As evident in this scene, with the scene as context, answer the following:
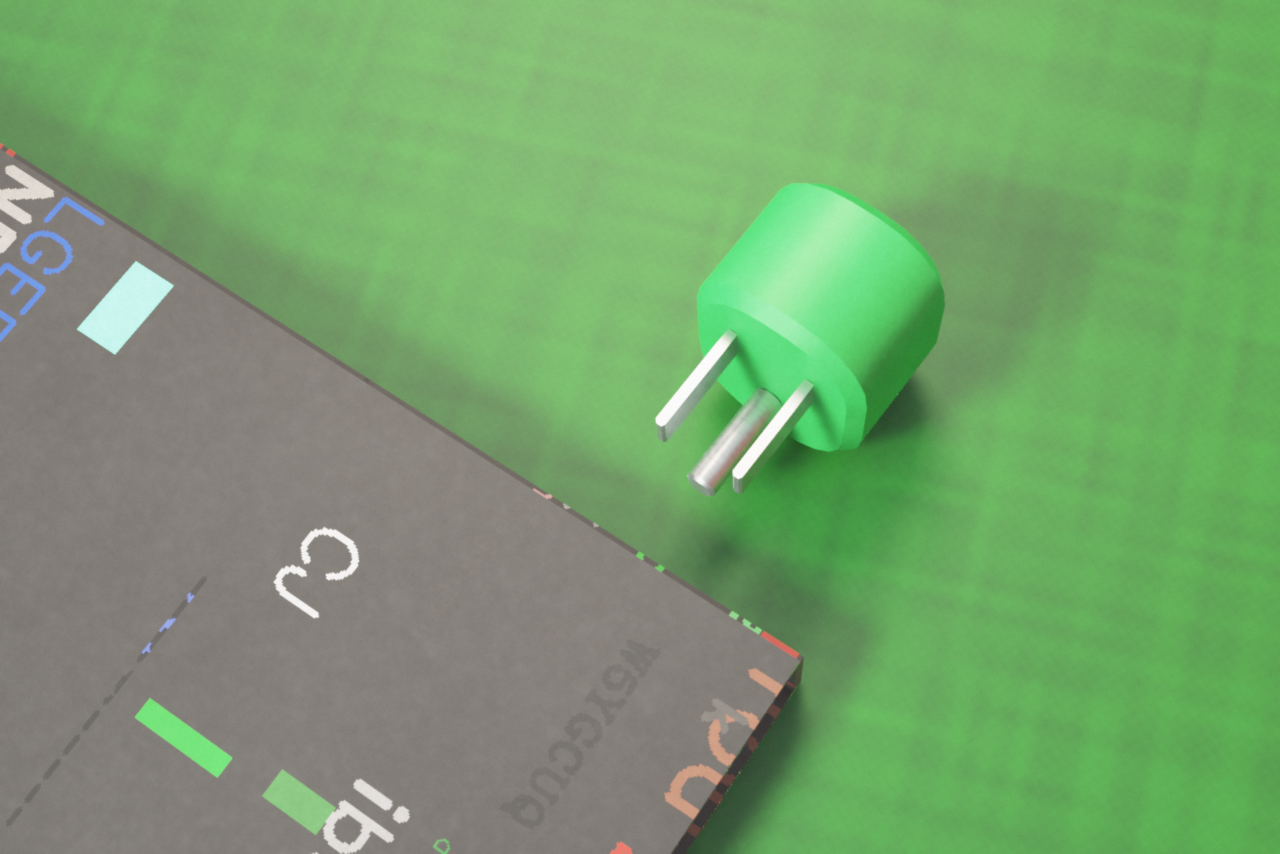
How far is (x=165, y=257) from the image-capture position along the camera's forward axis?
0.276 m

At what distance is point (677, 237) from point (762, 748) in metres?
0.081

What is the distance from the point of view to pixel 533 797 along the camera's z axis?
0.242 m

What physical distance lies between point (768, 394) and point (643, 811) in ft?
0.199

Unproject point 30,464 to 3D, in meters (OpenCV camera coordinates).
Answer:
(-0.086, 0.005, 0.264)

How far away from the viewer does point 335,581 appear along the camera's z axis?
0.255 metres

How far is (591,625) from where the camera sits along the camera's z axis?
0.251m

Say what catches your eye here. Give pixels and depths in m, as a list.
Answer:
- charger (808, 330): 0.242 m

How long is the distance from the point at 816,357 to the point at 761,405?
0.020 metres

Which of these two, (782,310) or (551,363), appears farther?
(551,363)

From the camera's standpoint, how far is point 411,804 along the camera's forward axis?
0.243m

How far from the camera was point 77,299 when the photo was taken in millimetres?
274

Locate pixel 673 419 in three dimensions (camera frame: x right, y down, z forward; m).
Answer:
(0.004, -0.001, 0.250)

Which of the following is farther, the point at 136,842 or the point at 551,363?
the point at 551,363

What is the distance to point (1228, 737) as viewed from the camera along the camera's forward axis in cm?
25.5

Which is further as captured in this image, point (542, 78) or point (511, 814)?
point (542, 78)

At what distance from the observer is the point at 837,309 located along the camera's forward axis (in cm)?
24.3

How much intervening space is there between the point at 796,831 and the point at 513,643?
0.046m
